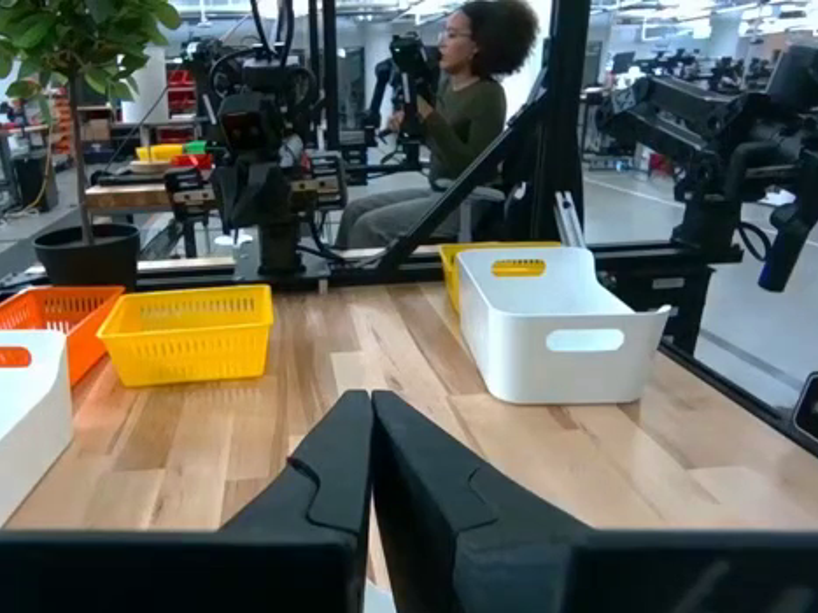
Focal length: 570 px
The yellow basket at (x=179, y=335) is where the white basket at (x=561, y=344) has to end up. Which way does it move, left or right? left
Is 0.8 m forward too far, in the sense that the gripper's fingertips would go past the yellow basket at (x=179, y=335)? yes
